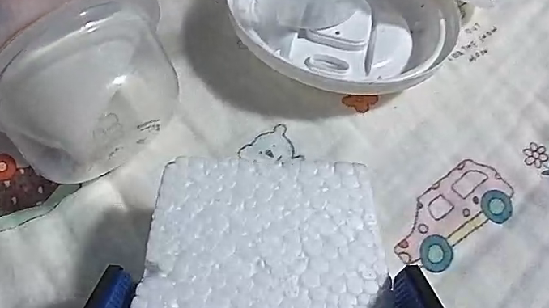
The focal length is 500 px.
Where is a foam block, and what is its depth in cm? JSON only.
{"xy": [261, 270], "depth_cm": 11.4}
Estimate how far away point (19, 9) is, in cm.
16.2
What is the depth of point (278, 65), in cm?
17.1
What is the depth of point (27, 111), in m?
0.129
